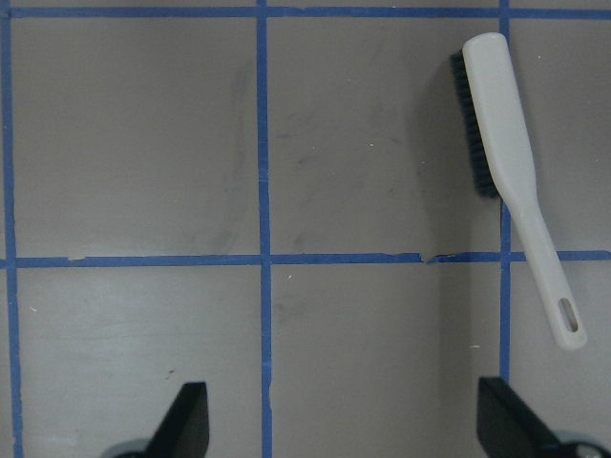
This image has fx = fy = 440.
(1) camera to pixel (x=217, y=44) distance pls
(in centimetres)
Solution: 42.1 cm
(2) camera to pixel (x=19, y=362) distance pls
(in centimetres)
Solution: 42.6 cm
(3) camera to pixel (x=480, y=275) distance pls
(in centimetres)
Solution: 43.9 cm
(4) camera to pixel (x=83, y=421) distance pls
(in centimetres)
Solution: 43.1 cm
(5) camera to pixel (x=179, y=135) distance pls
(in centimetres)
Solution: 42.3 cm
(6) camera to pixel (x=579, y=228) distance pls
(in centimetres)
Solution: 44.1 cm
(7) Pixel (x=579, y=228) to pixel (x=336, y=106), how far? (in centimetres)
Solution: 27.1 cm
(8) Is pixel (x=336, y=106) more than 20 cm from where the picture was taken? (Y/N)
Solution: Y
